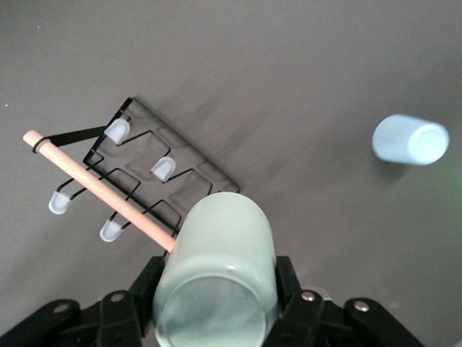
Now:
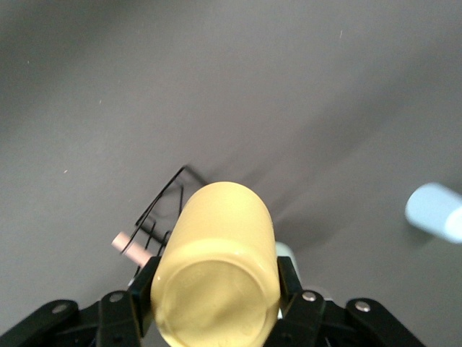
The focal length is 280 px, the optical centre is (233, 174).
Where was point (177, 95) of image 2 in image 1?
[120, 18]
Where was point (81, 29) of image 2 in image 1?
out of view
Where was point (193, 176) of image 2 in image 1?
[143, 109]
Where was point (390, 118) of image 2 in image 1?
[349, 43]
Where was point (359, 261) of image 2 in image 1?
[324, 202]
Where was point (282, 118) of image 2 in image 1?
[233, 42]
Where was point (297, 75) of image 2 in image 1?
out of view
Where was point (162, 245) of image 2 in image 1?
[111, 185]
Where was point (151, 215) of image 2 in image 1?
[98, 152]
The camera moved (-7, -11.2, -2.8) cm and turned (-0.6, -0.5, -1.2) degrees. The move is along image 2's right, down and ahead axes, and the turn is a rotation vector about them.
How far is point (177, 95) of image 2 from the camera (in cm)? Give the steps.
In image 1: (120, 18)
Lens distortion: small
Without the rotation = (120, 18) rotated by (0.6, 0.5, 1.2) degrees = (125, 12)
Disparity in y = 12 − 95 = -83 px
Pixels from centre = 12 − 174 = -162 px
Depth = (focal length × move down − pixels from centre × move ahead) / disparity = (280 × (-11.2) − (-162) × (-2.8)) / (-83) = (-3136 − 453.6) / (-83) = -3589.6 / (-83) = 43.2 cm
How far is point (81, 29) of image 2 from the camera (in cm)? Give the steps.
In image 1: out of view, so can't triangulate
Depth by eye ≈ 40.0 cm
